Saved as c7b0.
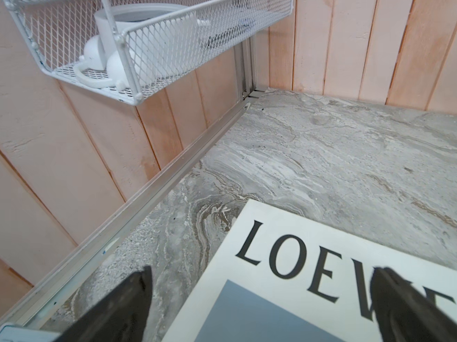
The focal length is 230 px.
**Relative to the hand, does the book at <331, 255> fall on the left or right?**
right

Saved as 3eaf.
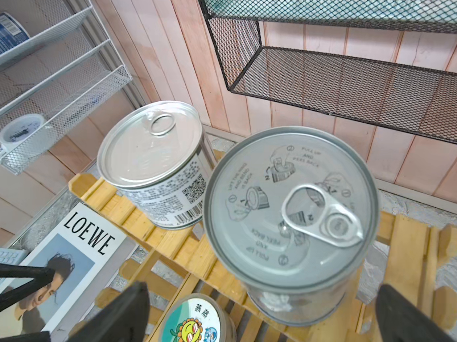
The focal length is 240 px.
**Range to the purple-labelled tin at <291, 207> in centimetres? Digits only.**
11.0

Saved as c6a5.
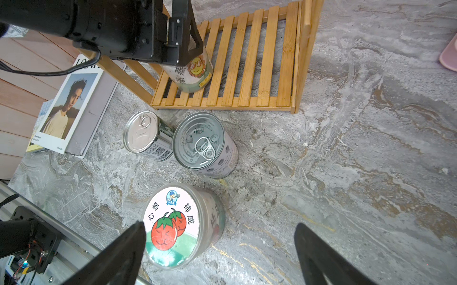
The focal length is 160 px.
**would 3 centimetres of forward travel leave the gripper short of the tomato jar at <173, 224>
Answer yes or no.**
Yes.

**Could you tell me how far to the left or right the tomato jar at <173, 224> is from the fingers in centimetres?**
5.2 to the left

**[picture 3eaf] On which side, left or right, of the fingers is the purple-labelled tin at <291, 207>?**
right

